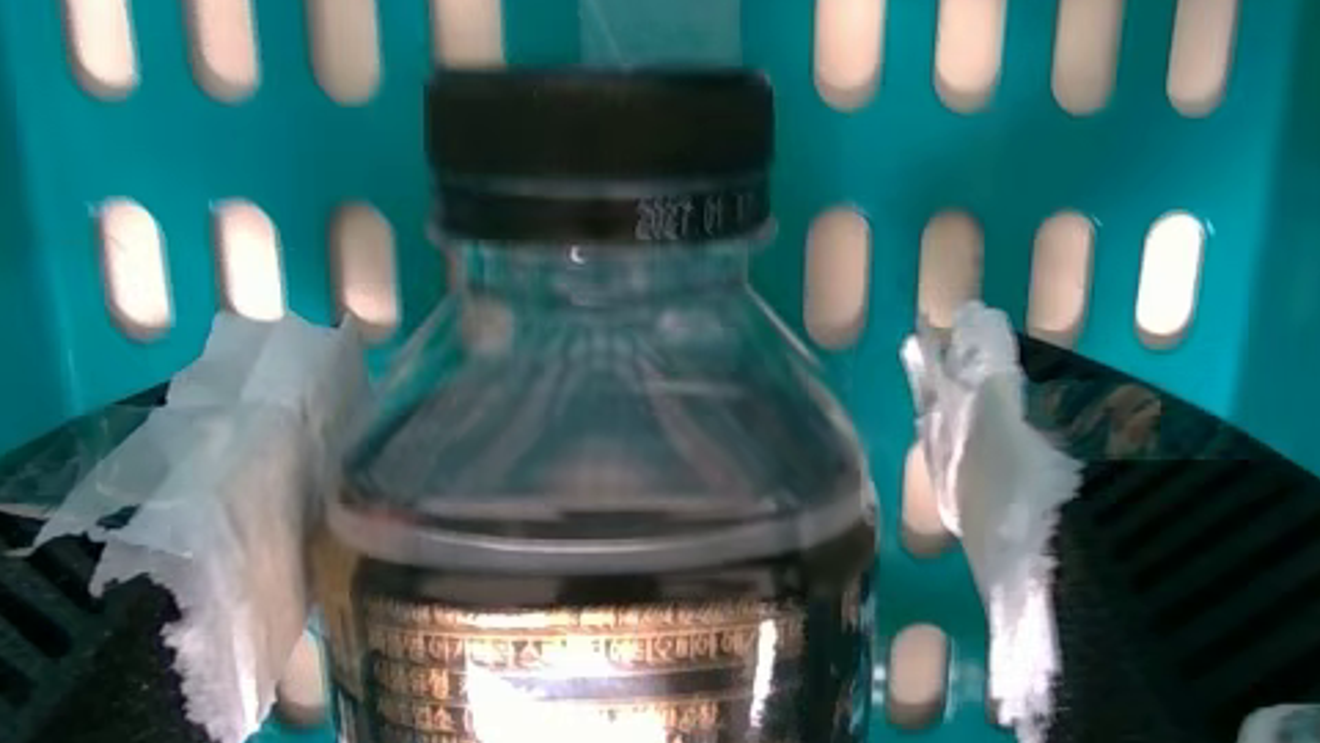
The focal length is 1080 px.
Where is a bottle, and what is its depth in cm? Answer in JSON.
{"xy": [595, 557], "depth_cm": 10.8}
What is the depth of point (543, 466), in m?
0.113
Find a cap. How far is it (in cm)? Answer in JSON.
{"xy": [540, 152], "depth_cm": 11.3}
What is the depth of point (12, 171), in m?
0.157
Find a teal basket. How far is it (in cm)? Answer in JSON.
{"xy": [1115, 1], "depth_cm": 16.1}
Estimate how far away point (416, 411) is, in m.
0.119
